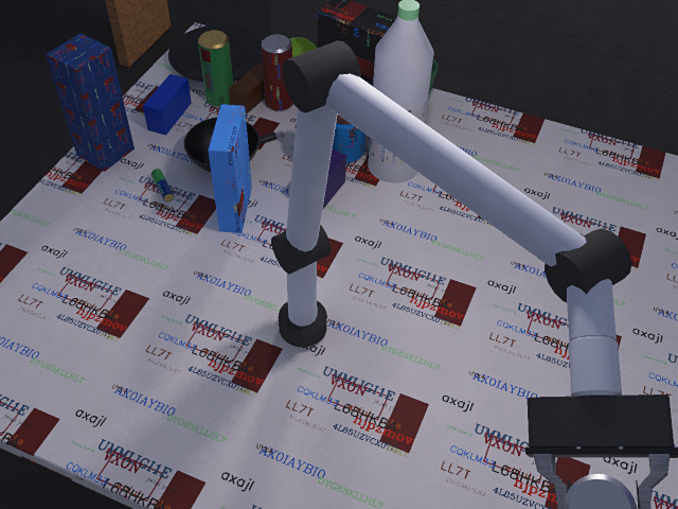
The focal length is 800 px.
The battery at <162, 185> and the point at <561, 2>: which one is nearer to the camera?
the battery at <162, 185>
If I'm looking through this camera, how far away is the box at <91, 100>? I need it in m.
~1.25 m
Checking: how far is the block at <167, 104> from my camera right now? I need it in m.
~1.39 m
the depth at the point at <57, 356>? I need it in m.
~1.11 m
